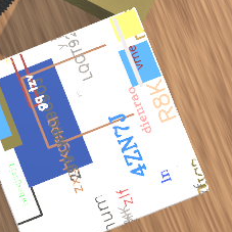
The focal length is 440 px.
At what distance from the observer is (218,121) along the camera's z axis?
319 mm

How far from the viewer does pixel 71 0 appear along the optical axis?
0.983 feet

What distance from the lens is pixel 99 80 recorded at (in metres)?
0.234

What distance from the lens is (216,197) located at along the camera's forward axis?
317mm

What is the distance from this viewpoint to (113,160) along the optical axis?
0.767ft

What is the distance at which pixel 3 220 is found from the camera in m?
0.298

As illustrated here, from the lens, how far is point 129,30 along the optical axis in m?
0.237

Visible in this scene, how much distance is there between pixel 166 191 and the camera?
23.7 cm
